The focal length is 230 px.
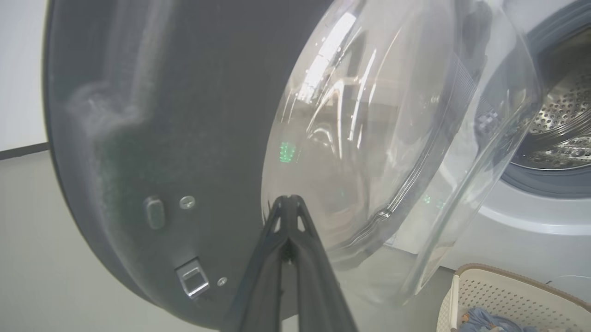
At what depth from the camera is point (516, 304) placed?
42.2 centimetres

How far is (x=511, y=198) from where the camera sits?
405 mm

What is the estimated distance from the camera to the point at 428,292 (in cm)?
52.0

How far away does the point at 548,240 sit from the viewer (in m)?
0.399

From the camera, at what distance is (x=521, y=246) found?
0.431 metres

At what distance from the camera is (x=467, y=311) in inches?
18.56

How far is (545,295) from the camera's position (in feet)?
1.283

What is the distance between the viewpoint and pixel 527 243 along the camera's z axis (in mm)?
421

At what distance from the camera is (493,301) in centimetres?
44.6
